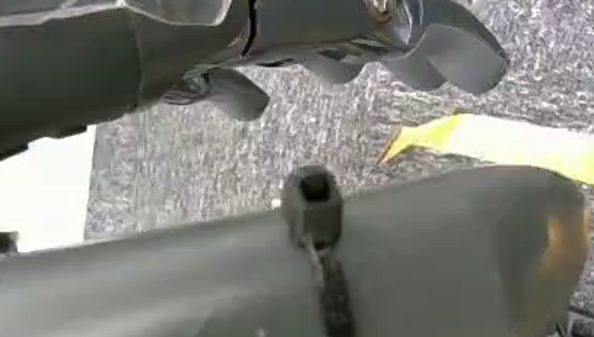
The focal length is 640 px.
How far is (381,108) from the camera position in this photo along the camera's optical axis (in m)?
0.76

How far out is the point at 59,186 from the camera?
3.998ft

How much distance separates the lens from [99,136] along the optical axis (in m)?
1.19

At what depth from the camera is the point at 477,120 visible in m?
0.67

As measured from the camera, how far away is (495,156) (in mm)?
651

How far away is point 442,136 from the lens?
69.5cm

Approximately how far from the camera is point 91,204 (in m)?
1.20

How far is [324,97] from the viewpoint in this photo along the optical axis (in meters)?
0.82

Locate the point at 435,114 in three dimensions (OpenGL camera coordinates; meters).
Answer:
(0.155, 0.059, -0.707)

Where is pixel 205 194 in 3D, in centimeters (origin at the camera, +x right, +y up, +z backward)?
(-13.8, -4.2, -97.6)

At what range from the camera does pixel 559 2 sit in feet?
2.02
